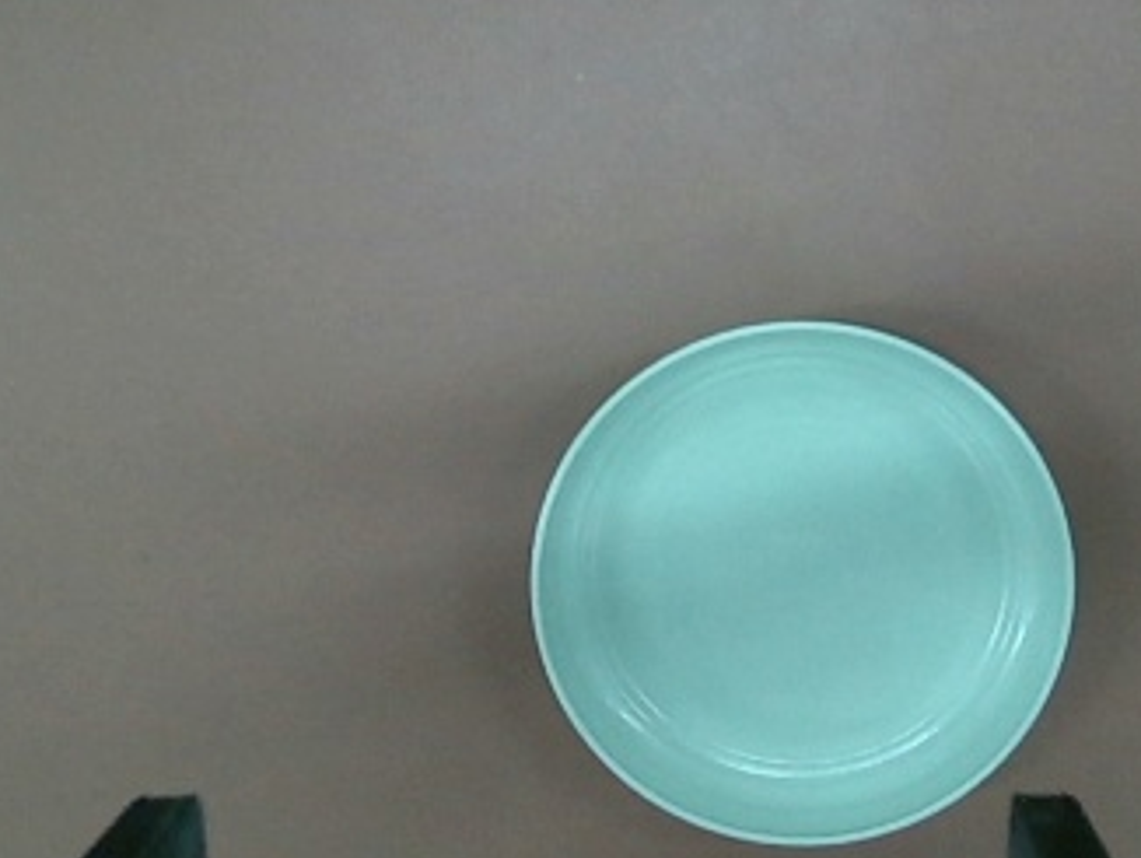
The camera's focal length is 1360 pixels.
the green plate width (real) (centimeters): 19.8
